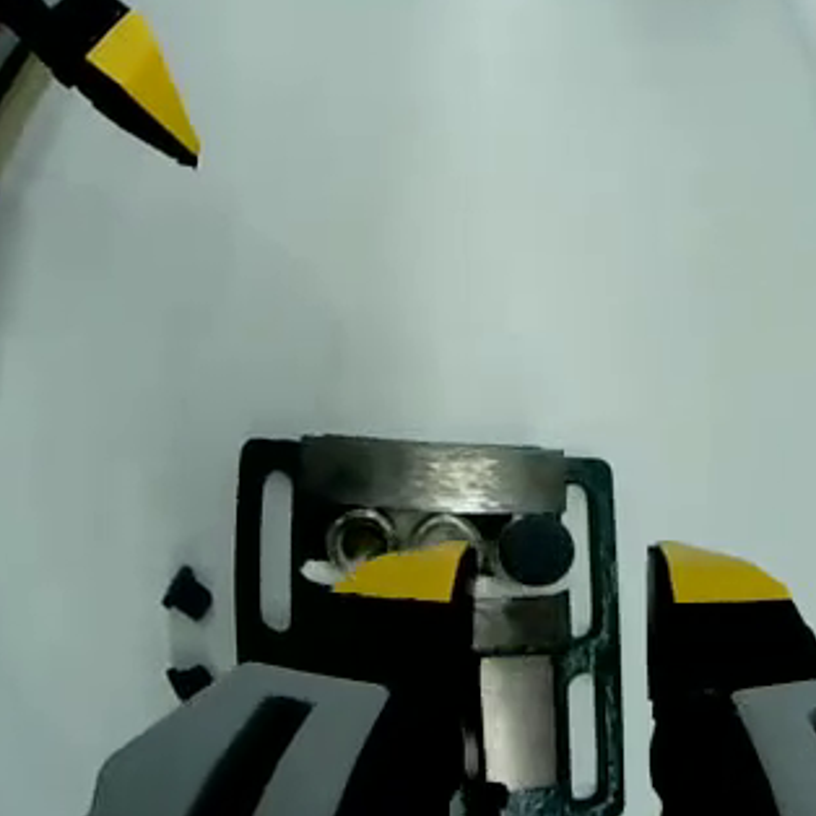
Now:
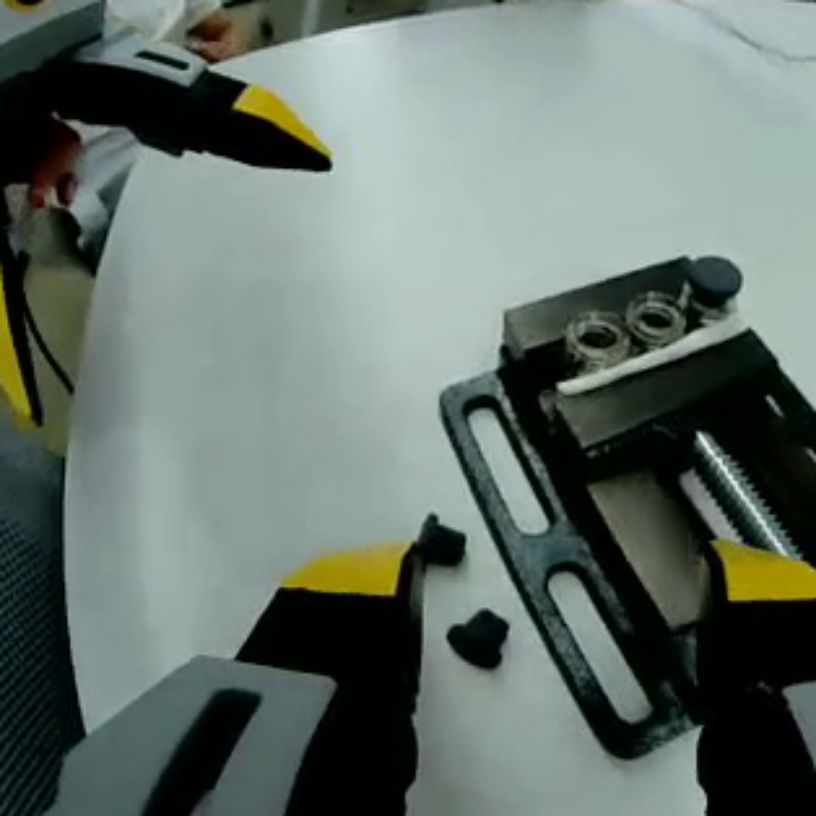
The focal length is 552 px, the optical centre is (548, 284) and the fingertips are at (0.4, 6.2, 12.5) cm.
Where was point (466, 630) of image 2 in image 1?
[180, 673]
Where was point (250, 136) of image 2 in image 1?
[109, 93]
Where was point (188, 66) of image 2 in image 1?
out of view
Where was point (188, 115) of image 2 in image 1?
[54, 38]
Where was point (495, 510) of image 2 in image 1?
[245, 589]
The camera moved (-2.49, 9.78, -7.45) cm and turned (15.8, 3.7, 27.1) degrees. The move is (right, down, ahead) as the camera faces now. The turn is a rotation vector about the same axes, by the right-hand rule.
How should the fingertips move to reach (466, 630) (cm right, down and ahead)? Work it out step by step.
Match in image 1: (180, 673)
Lens distortion: too large to triangulate
Depth by eye ≈ 14.0 cm
Right of the camera ≈ -2.4 cm
Down from the camera ≈ 10.3 cm
Offset = (right, down, depth) - fingertips = (-2.4, 10.3, 14.0) - (0.4, 6.2, 12.5) = (-2.8, 4.1, 1.5) cm
Would the fingertips close on that exact spot? no
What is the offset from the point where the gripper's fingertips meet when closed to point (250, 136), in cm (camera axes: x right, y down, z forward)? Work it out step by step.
Match in image 1: (109, 93)
Lens distortion: too large to triangulate
Depth by eye ≈ 18.9 cm
Right of the camera ≈ -11.7 cm
Down from the camera ≈ -5.8 cm
Offset = (right, down, depth) - fingertips = (-11.7, -5.8, 18.9) - (0.4, 6.2, 12.5) = (-12.1, -12.0, 6.4) cm
Would the fingertips close on that exact spot? no
